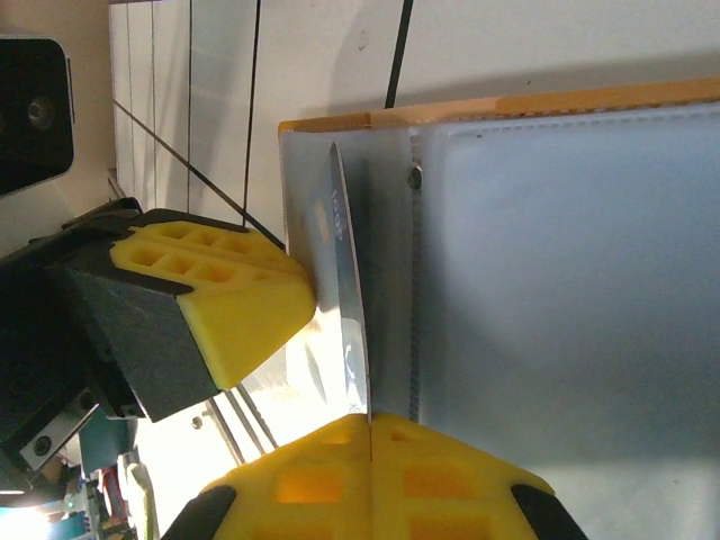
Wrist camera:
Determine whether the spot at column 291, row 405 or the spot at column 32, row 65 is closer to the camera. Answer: the spot at column 32, row 65
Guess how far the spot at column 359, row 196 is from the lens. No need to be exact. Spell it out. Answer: twelve centimetres
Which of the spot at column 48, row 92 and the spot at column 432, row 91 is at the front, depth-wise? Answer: the spot at column 432, row 91
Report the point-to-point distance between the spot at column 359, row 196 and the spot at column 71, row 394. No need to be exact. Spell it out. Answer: twelve centimetres
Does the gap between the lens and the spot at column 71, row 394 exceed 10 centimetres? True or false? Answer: true
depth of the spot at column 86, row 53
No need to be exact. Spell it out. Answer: fifty-three centimetres
